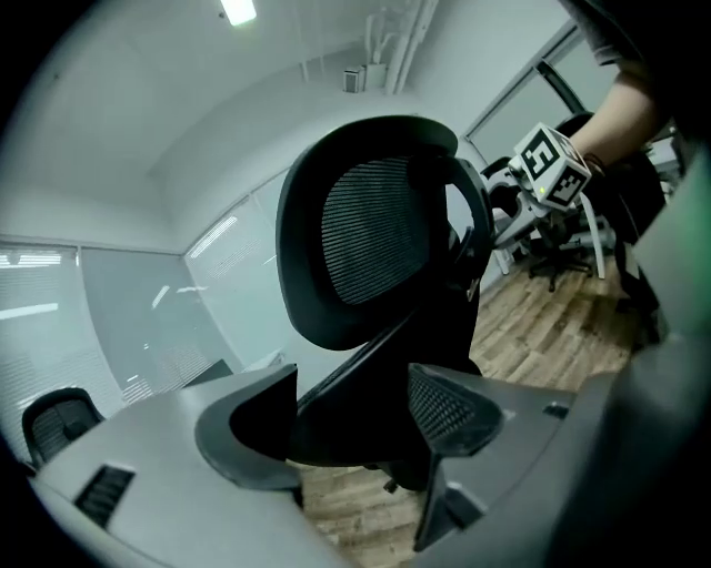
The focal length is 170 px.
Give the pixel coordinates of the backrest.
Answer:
(372, 226)

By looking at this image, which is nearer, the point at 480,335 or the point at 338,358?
the point at 480,335

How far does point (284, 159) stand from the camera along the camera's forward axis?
156.2 centimetres

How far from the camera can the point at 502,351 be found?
0.933 m

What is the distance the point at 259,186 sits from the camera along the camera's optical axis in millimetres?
1570

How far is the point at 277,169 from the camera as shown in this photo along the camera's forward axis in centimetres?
156.6

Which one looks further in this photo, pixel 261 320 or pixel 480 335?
pixel 261 320

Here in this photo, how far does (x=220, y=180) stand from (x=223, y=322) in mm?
1712

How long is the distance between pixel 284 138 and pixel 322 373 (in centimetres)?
277.7

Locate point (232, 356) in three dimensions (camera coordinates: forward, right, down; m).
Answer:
(1.592, -1.414, 0.846)

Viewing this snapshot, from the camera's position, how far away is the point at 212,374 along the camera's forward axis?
120.4cm

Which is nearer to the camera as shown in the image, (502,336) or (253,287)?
(502,336)

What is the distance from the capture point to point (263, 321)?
164.2 cm

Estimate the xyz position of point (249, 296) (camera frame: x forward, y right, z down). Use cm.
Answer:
(162.6, -113.9, 14.2)

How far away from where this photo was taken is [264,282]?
1633 mm

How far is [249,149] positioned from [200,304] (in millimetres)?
1966

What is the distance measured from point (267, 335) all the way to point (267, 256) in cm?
84.6

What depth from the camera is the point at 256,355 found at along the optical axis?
5.430 feet
